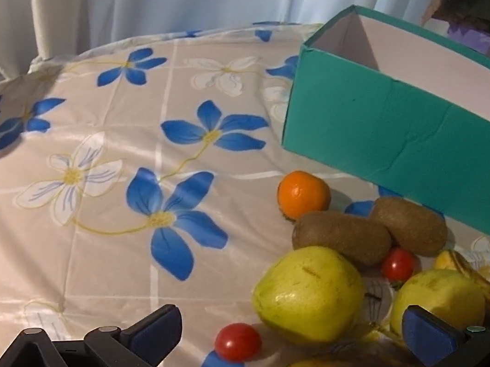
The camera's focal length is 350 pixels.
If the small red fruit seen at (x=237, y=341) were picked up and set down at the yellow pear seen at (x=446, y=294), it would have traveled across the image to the right.
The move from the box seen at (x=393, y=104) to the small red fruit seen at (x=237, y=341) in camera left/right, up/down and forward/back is 11.3 cm to the left, 16.4 cm down and 6.1 cm back.
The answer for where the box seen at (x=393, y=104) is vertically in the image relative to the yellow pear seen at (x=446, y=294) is up.
